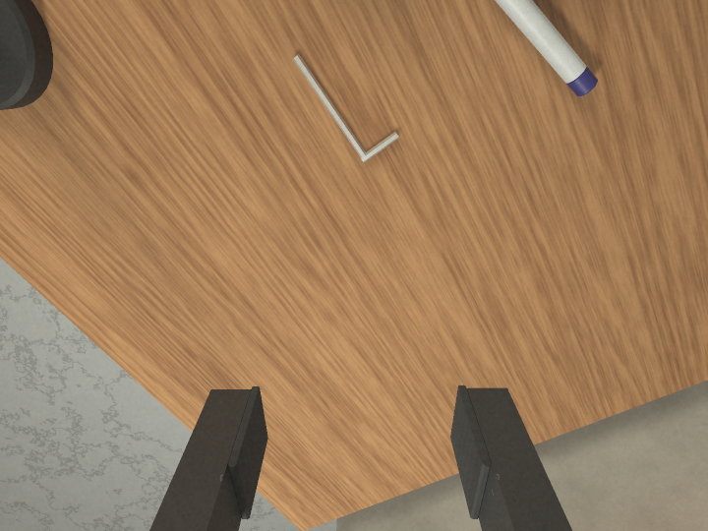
Prompt: ok so the hex key @ (338, 117) and point (308, 508), which one is further away from the camera in this shot
Response: point (308, 508)

Prompt: Find the distance between the marker @ (550, 44) and the camera. Measure in m. A rough figure will do. Number only.
Response: 0.25

Prompt: Estimate depth: point (472, 304). Measure in m. A rough figure will do. Number only.
Response: 0.36

Prompt: Does the camera see point (332, 39) from a shorter distance than point (430, 173)? Write 1 for yes and 0 for no.
Response: 1

Prompt: How distant is the marker @ (550, 44) from the hex key @ (338, 117)? Measure in m. A rough figure will do. Number only.
Response: 0.14

Prompt: Tell me the distance between point (472, 304) and point (430, 173). Measure in m. A rough figure will do. Number only.
Response: 0.13

